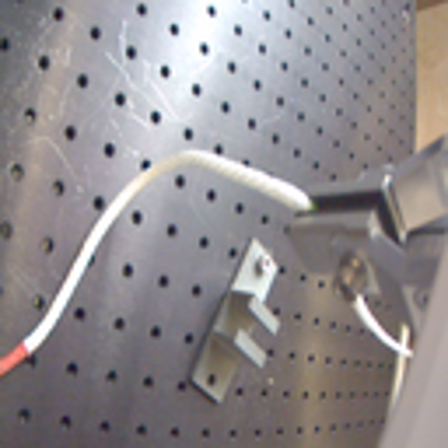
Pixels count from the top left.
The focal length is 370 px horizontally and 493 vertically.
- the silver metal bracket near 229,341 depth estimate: 9.2 in
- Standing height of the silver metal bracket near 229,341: 1.2 in
